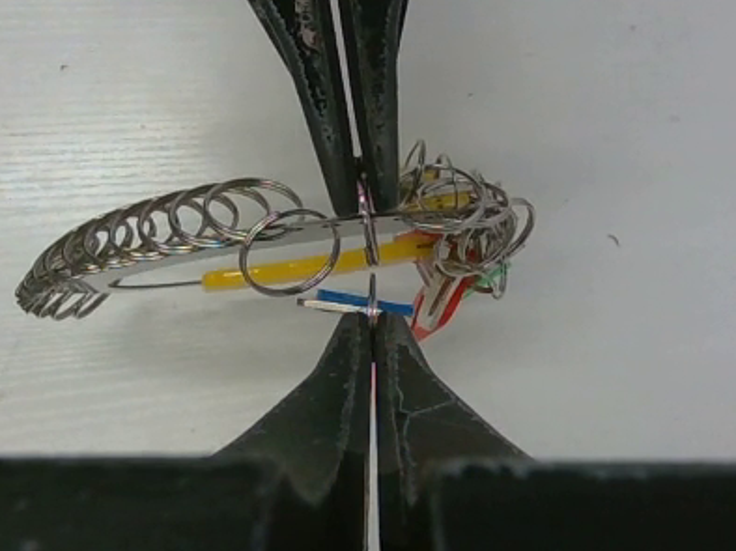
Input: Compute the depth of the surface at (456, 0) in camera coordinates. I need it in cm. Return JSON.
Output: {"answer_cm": 29.6}
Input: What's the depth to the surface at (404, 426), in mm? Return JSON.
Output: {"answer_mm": 87}
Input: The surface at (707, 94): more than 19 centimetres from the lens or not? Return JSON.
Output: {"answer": true}
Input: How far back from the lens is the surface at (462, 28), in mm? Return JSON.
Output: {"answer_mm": 296}
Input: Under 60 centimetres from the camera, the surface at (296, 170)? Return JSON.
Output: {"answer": true}
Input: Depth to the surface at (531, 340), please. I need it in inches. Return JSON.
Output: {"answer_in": 11.3}
